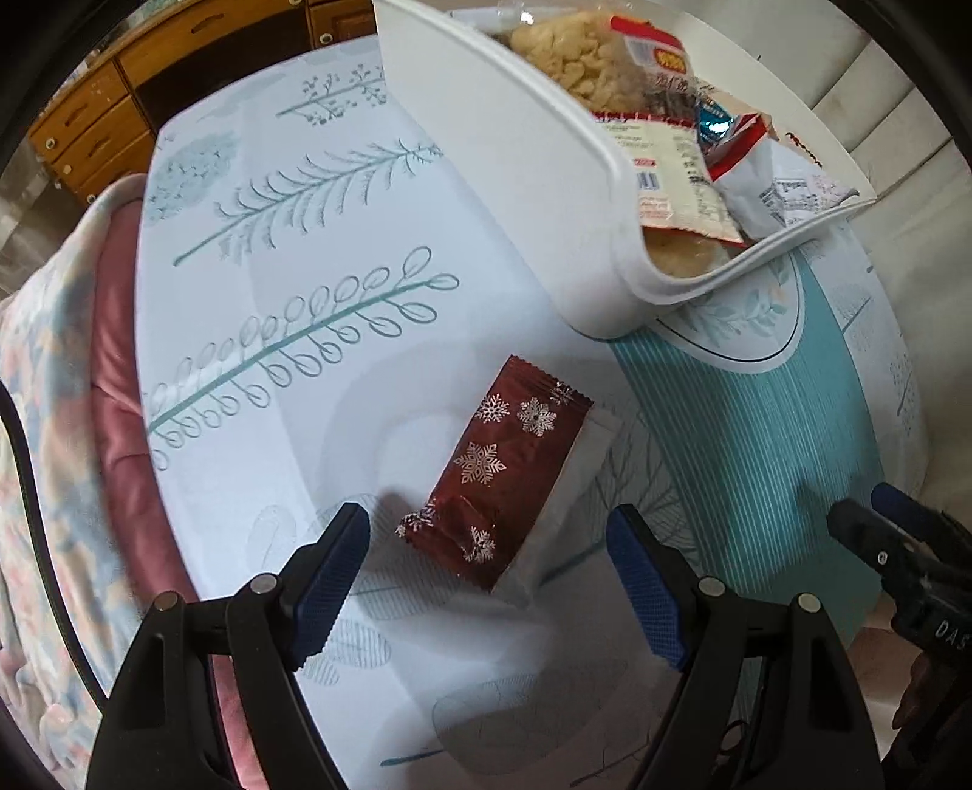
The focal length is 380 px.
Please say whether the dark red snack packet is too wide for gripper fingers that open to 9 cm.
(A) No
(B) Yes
(A)
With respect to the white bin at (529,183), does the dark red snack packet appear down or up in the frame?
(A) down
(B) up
(A)
